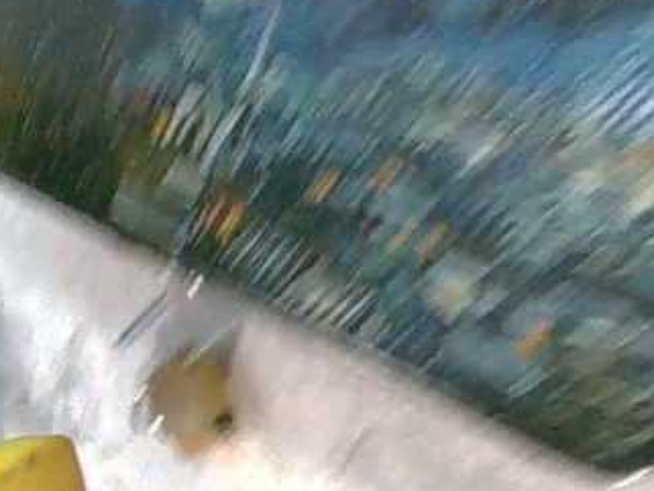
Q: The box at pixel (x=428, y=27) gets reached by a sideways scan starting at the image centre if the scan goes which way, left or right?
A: Right
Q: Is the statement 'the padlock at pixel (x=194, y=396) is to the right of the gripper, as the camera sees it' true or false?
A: False
